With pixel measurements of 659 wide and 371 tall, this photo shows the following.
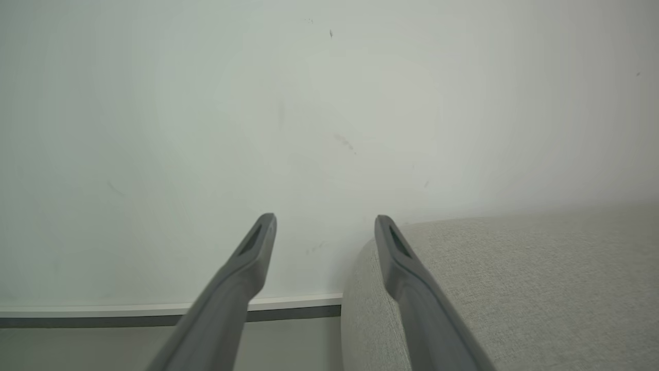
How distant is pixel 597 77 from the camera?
1.336 feet

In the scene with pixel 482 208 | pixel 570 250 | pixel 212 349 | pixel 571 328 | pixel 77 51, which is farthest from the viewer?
pixel 482 208

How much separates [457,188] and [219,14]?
49.3 centimetres

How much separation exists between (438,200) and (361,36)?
32.4cm

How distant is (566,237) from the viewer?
29.1cm

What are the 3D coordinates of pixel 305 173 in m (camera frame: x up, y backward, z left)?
(0.057, -0.460, 0.042)

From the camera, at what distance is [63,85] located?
36.6 centimetres

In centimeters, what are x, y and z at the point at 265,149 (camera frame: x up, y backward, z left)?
(9.7, -43.4, 10.7)

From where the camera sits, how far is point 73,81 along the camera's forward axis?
36.4cm

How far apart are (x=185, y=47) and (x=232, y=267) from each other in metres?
0.411

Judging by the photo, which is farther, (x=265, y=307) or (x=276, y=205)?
(x=265, y=307)

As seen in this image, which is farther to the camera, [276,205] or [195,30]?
[276,205]

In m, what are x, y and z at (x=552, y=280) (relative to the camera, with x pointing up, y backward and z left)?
(-0.073, -0.236, -0.218)

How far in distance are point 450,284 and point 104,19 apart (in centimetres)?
55.9

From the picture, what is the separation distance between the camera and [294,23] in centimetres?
35.4

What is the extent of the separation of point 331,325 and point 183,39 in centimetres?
62.3

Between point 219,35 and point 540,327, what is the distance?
501 millimetres

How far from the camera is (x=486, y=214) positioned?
1.723 feet

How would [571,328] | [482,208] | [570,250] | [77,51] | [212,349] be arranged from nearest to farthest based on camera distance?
[212,349], [571,328], [570,250], [77,51], [482,208]

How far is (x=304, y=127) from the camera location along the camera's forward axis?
42.2 centimetres

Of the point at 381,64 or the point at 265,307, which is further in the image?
the point at 265,307

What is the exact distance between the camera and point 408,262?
0.081m

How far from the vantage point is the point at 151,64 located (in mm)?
364
